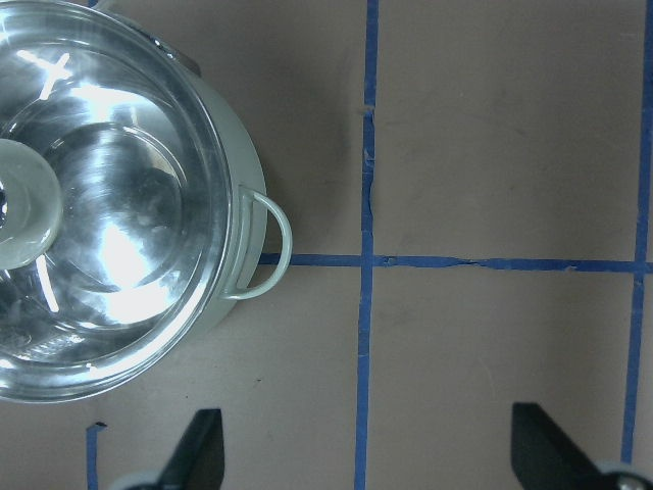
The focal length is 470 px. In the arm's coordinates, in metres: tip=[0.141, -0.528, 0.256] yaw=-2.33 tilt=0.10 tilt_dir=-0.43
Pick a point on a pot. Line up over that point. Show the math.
Pot: at (135, 203)
Where the gripper would land: (353, 312)
Error right in the picture ≈ -0.165 m
Error up in the picture ≈ 0.093 m
Picture right, in the arm's axes = (cos(yaw), sin(yaw)) = (cos(-2.33), sin(-2.33)) = (-0.688, -0.725)
Picture up, in the arm's axes = (-sin(yaw), cos(yaw)) = (0.725, -0.688)
Move = error right × picture right + error up × picture up = -0.165 × (-0.688, -0.725) + 0.093 × (0.725, -0.688) = (0.181, 0.056) m
Goal = tip + move = (0.141, -0.528) + (0.181, 0.056) = (0.322, -0.472) m
Distance to move = √(0.181² + 0.056²) = 0.189 m
Lined up already (within 0.02 m)? 0.189 ≥ 0.02, so no
